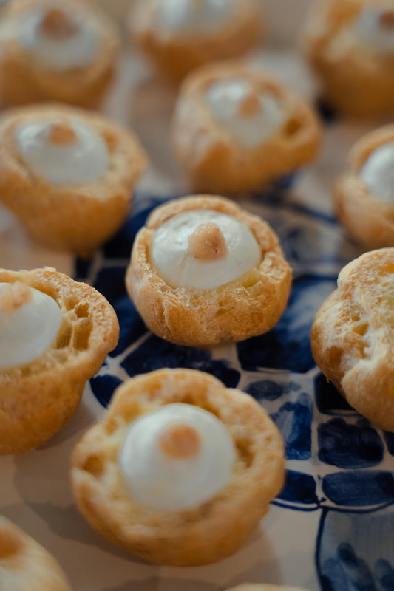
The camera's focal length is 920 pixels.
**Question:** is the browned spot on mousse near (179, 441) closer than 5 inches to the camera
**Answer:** No

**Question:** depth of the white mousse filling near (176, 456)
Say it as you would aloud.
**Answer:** Eight inches

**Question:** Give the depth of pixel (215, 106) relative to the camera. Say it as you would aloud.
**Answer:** Eleven inches

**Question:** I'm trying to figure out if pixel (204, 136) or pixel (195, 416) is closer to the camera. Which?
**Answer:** Pixel (195, 416)

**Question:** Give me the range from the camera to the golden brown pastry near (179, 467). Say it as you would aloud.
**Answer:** Eight inches

